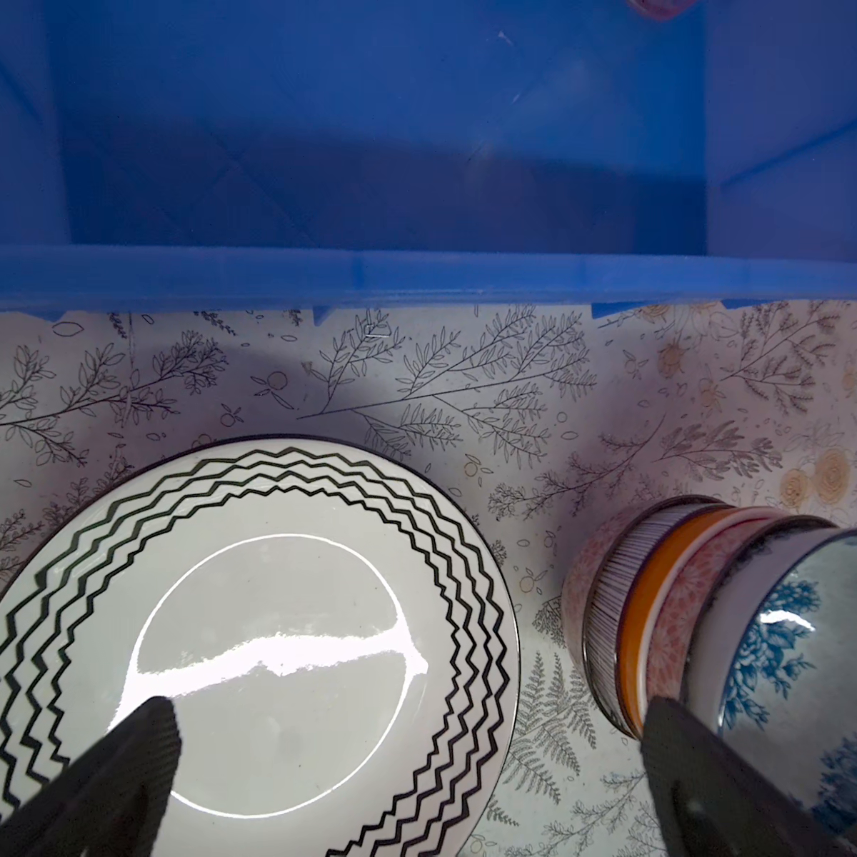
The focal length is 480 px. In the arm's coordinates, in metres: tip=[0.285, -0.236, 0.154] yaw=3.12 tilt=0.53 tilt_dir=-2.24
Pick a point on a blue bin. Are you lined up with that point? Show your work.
Blue bin: at (340, 268)
Going straight down, the gripper lands at: (313, 557)
Offset right in the image ≈ -0.004 m
Offset up in the image ≈ 0.095 m
Image right, in the arm's axes = (cos(yaw), sin(yaw)) = (cos(3.12), sin(3.12)) = (-1.000, 0.022)
Image up, in the arm's axes = (-sin(yaw), cos(yaw)) = (-0.022, -1.000)
Move = offset right · image right + offset up · image up = -0.004 · (-1.000, 0.022) + 0.095 · (-0.022, -1.000) = (0.002, -0.095) m
Target = tip + move = (0.285, -0.236) + (0.002, -0.095) = (0.287, -0.331) m
Length of the move = √(0.002² + (-0.095)²) = 0.095 m
Lined up (within 0.02 m)? 0.095 ≥ 0.02, so no
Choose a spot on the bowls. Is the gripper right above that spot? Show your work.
Bowls: at (785, 653)
Going straight down, the gripper lands at: (313, 557)
Offset right in the image ≈ 0.202 m
Offset up in the image ≈ -0.043 m
Image right, in the arm's axes = (cos(yaw), sin(yaw)) = (cos(3.12), sin(3.12)) = (-1.000, 0.022)
Image up, in the arm's axes = (-sin(yaw), cos(yaw)) = (-0.022, -1.000)
Move = offset right · image right + offset up · image up = 0.202 · (-1.000, 0.022) + (-0.043) · (-0.022, -1.000) = (-0.201, 0.047) m
Target = tip + move = (0.285, -0.236) + (-0.201, 0.047) = (0.084, -0.189) m
Length of the move = √((-0.201)² + 0.047²) = 0.206 m
Lined up (within 0.02 m)? 0.206 ≥ 0.02, so no
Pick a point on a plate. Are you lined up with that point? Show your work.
Plate: at (266, 653)
Going straight down, the gripper lands at: (313, 557)
Offset right in the image ≈ -0.020 m
Offset up in the image ≈ -0.039 m
Image right, in the arm's axes = (cos(yaw), sin(yaw)) = (cos(3.12), sin(3.12)) = (-1.000, 0.022)
Image up, in the arm's axes = (-sin(yaw), cos(yaw)) = (-0.022, -1.000)
Move = offset right · image right + offset up · image up = -0.020 · (-1.000, 0.022) + (-0.039) · (-0.022, -1.000) = (0.021, 0.039) m
Target = tip + move = (0.285, -0.236) + (0.021, 0.039) = (0.306, -0.197) m
Length of the move = √(0.021² + 0.039²) = 0.044 m
Lined up (within 0.02 m)? 0.044 ≥ 0.02, so no
